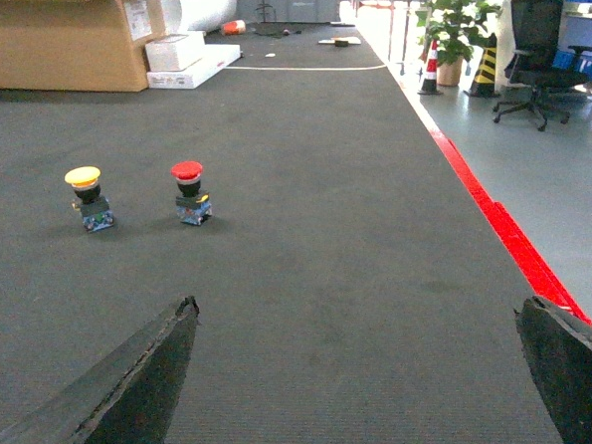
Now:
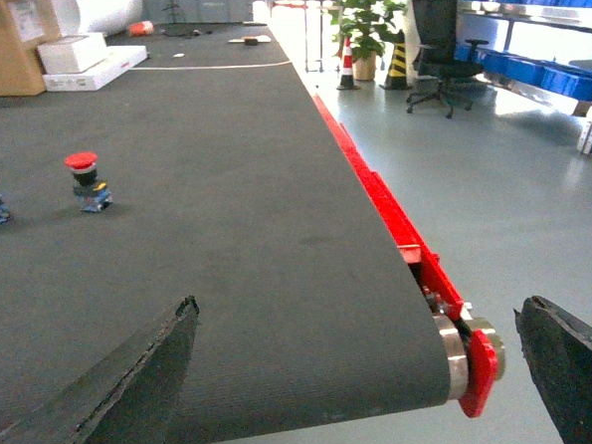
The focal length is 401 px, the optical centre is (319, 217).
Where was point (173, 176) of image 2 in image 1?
[273, 189]
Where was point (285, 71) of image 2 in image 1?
[380, 76]
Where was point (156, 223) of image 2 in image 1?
[258, 245]
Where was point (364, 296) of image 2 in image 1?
[511, 373]
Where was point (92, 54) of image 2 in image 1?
[191, 52]
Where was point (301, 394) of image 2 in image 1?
out of view
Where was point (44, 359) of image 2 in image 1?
hidden
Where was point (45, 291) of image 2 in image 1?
[146, 316]
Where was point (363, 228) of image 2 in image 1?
[496, 276]
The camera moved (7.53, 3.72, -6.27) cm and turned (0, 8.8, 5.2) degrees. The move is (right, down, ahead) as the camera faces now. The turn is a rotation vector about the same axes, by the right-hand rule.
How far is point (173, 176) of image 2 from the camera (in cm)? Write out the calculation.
In image 1: (273, 189)
Lens distortion: small
Corrected for the turn = (273, 189) rotated by (0, -8.8, -5.2) degrees = (207, 195)
Shift in x = 207 - 173 = 34 px
Pixels from centre = 207 - 319 = -112 px
Depth = (focal length * move right - pixels from centre * move ahead) / shift = (401 * 7.53 - (-112) * (-6.27)) / 34 = (3019.53 - 702.24) / 34 = 2317.29 / 34 = 68.2 cm
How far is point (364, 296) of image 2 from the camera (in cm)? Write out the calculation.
In image 1: (511, 373)
Lens distortion: small
Corrected for the turn = (511, 373) rotated by (0, -8.8, -5.2) degrees = (452, 349)
Shift in x = 452 - 364 = 88 px
Pixels from centre = 452 - 319 = 133 px
Depth = (focal length * move right - pixels from centre * move ahead) / shift = (401 * 7.53 - 133 * (-6.27)) / 88 = (3019.53 - (-833.91)) / 88 = 3853.44 / 88 = 43.8 cm
